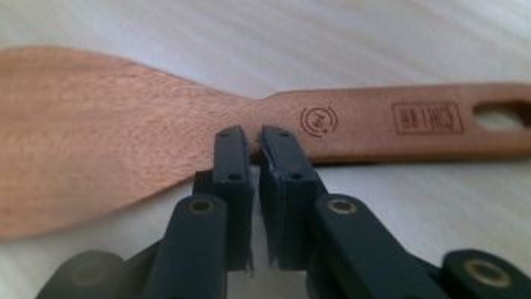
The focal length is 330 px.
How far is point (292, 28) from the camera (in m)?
0.133
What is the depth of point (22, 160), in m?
0.097
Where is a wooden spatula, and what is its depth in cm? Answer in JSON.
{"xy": [70, 130], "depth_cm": 9.9}
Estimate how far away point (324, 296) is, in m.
0.063
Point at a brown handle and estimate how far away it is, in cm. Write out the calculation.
Position in the image: (411, 122)
Opposite edges: (403, 87), (405, 159)
Size in pixels = √((405 - 403)² + (159 - 87)²) = 72 px
Physical size ≈ 2.0 cm
Distance from the camera = focal length · physical size / size in pixels = 330 · 2.0 / 72 = 9.2 cm
